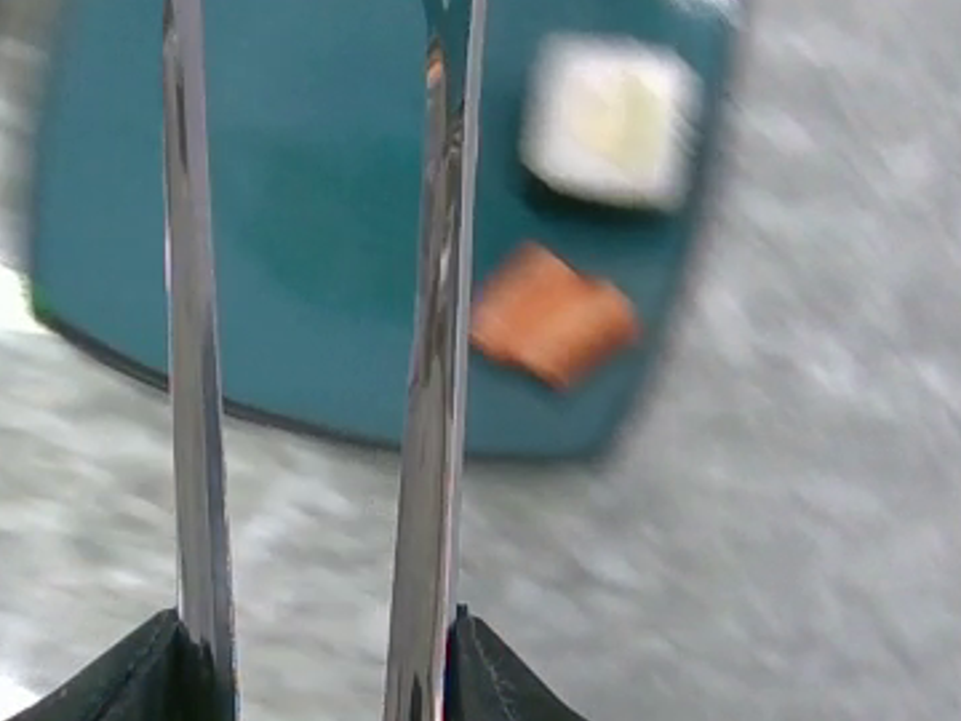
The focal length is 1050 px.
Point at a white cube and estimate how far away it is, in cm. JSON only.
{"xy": [615, 102], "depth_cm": 27.6}
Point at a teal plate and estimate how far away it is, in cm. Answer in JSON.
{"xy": [313, 14], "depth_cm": 29.1}
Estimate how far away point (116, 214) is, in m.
0.280
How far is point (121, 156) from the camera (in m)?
0.281
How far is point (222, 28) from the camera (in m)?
0.287
